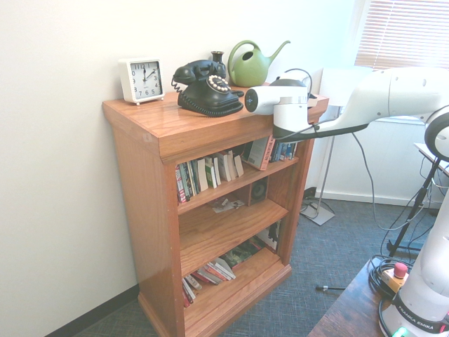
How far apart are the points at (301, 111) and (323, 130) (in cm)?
8.5
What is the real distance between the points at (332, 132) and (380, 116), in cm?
11.5
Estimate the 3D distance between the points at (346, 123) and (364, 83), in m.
0.101
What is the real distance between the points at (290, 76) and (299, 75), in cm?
3.2
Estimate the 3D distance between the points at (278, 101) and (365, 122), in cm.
23.2
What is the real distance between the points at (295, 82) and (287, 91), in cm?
3.2
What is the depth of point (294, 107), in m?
0.779
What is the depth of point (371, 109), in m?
0.659
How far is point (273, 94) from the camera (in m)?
0.793
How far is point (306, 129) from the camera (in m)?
0.777
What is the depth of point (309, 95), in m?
1.015
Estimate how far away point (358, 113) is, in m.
0.680
